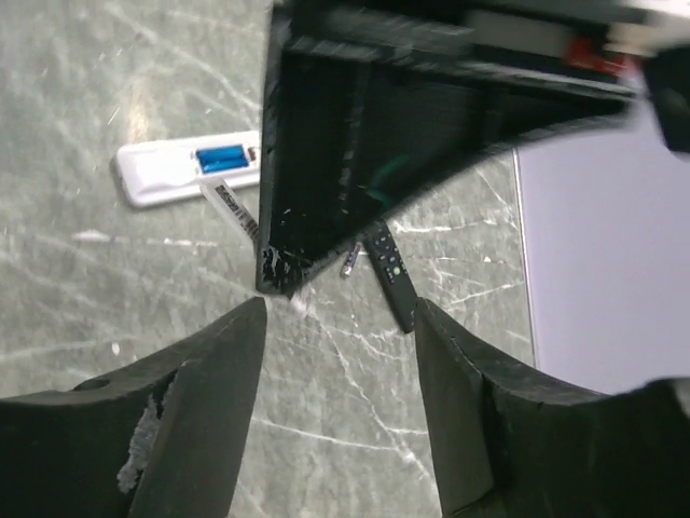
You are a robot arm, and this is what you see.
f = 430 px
The white rectangular remote at 162,172 sits on which side of the fingers, left or right? Use a full sentence.
Answer: Aligning the TCP with the white rectangular remote at 162,172 requires a shift to the left.
What is the depth gap between the gripper fingertips and the black remote at 380,245, along the approach direction only? A rough figure will do. Use a full sentence.
Answer: To be level with the black remote at 380,245, the gripper must still advance 23 cm.
Which side would I find the black remote at 380,245 on relative to my fingers, left or right? Use a full sentence.
Answer: Relative to the end effector, the black remote at 380,245 falls on the right.
